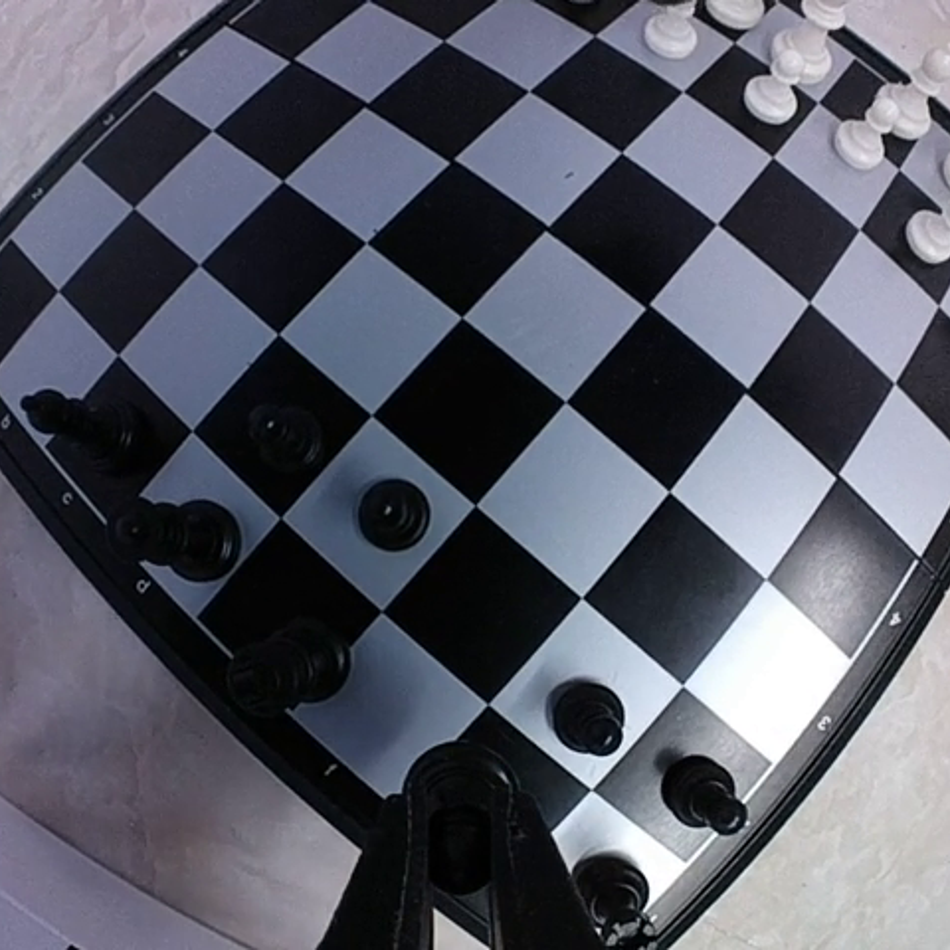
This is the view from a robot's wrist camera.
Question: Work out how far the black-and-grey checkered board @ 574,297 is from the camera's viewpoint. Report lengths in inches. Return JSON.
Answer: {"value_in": 6.4}

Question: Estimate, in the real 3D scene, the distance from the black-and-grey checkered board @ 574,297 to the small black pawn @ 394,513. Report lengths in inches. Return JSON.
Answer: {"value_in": 2.6}

